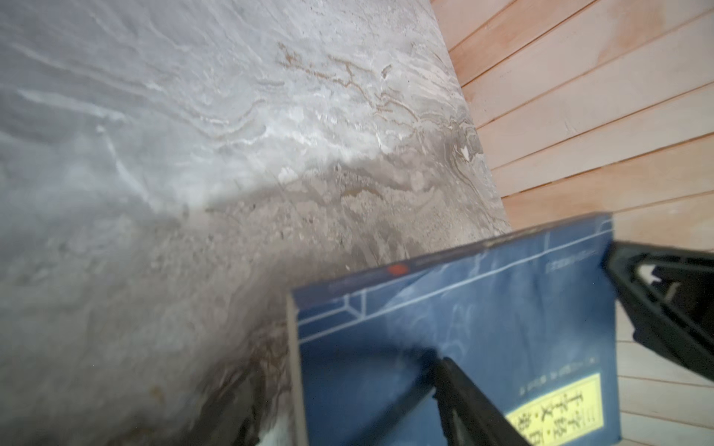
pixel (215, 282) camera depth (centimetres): 9.7
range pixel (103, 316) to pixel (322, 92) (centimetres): 14.5
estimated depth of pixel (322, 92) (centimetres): 15.8
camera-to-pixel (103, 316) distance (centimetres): 7.5
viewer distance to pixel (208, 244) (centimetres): 9.8
